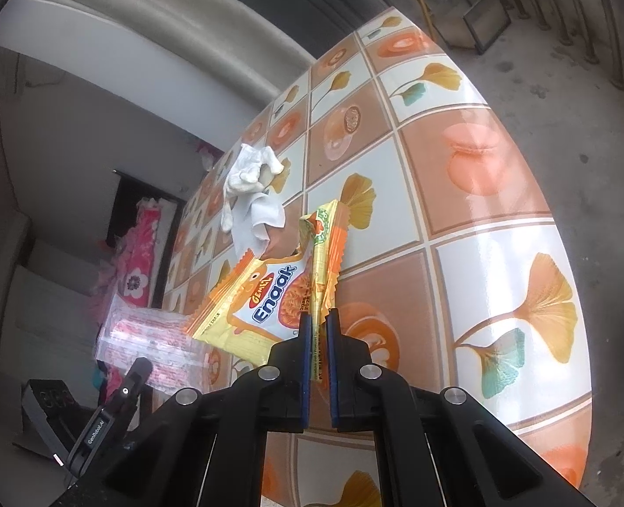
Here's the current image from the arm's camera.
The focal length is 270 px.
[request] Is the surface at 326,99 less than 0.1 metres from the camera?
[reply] No.
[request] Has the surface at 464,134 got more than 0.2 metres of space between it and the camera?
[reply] No.
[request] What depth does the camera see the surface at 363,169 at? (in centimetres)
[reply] 19.5 centimetres.
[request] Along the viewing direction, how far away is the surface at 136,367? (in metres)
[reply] 0.204 metres.
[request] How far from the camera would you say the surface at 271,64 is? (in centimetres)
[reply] 69.2 centimetres.
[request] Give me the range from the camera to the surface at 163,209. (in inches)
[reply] 81.8 inches.
